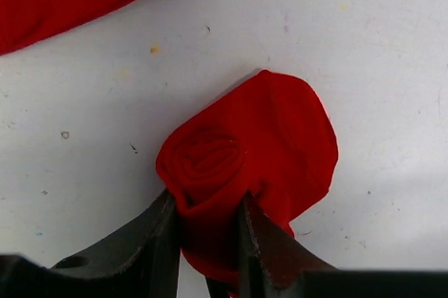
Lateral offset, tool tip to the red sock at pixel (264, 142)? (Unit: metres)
right 0.022
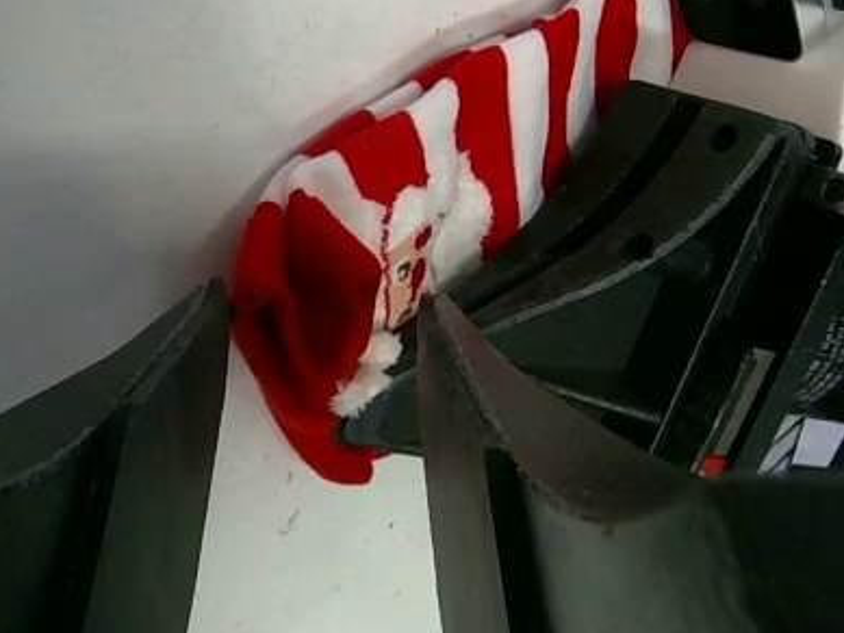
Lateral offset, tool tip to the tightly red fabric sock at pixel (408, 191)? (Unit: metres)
right 0.017
